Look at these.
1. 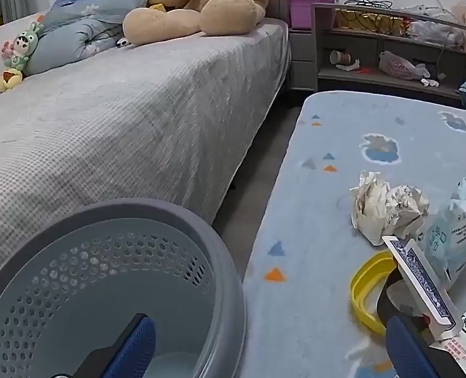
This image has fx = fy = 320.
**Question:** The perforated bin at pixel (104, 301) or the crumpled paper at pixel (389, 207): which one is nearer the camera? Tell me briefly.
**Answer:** the crumpled paper

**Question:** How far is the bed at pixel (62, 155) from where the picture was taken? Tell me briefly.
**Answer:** Approximately 39 cm.

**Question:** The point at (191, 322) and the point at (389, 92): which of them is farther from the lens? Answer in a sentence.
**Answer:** I'd go with the point at (389, 92).

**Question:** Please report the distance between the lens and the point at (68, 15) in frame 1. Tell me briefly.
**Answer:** Somewhere near 133 cm.

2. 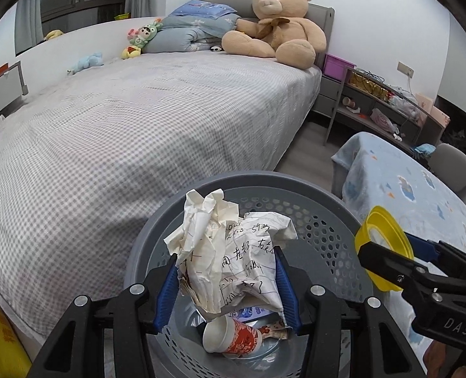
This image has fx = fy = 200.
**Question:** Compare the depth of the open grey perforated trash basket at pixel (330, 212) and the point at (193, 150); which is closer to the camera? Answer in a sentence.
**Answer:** That's the open grey perforated trash basket at pixel (330, 212).

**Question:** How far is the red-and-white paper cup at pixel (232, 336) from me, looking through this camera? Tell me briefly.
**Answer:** 23 cm, roughly.

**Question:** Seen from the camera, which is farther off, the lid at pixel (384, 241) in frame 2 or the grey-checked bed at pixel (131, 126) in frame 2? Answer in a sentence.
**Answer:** That would be the grey-checked bed.

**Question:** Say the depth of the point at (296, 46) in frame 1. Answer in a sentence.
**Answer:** I'd say 149 cm.

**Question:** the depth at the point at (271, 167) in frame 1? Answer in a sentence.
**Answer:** That's 120 cm.

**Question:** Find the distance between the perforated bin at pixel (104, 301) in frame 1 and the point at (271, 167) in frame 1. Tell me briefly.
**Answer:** 92 cm

